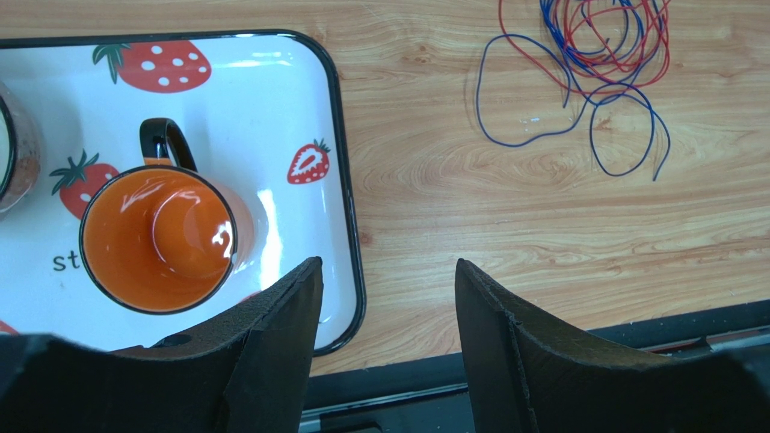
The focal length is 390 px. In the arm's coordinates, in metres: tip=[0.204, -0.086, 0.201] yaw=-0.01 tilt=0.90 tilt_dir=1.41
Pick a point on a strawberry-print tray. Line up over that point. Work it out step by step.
Strawberry-print tray: pixel (348, 225)
Spot straight below the gripper: (349, 244)
Gap right in the picture ≈ 0.000 m
Gap up in the picture ≈ 0.016 m
Picture right, in the arm's axes = (cos(yaw), sin(yaw)) = (cos(-0.01), sin(-0.01)) = (1.000, -0.010)
Picture up, in the arm's axes = (-sin(yaw), cos(yaw)) = (0.010, 1.000)
Move = gap right * picture right + gap up * picture up = 0.000 * (1.000, -0.010) + 0.016 * (0.010, 1.000) = (0.000, 0.016) m
New position = tip + move = (0.204, -0.086) + (0.000, 0.016) = (0.204, -0.070) m
Distance to move = sqrt(0.000^2 + 0.016^2) = 0.016 m
Lined up before the move (within 0.02 m)? 0.016 < 0.02, so yes
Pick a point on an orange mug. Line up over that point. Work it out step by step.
Orange mug: pixel (154, 239)
Spot straight below the gripper: (349, 244)
Gap right in the picture ≈ -0.150 m
Gap up in the picture ≈ 0.003 m
Picture right, in the arm's axes = (cos(yaw), sin(yaw)) = (cos(-0.01), sin(-0.01)) = (1.000, -0.010)
Picture up, in the arm's axes = (-sin(yaw), cos(yaw)) = (0.010, 1.000)
Move = gap right * picture right + gap up * picture up = -0.150 * (1.000, -0.010) + 0.003 * (0.010, 1.000) = (-0.150, 0.005) m
New position = tip + move = (0.204, -0.086) + (-0.150, 0.005) = (0.054, -0.081) m
Distance to move = sqrt((-0.150)^2 + 0.005^2) = 0.150 m
Lined up before the move (within 0.02 m)? 0.150 >= 0.02, so no
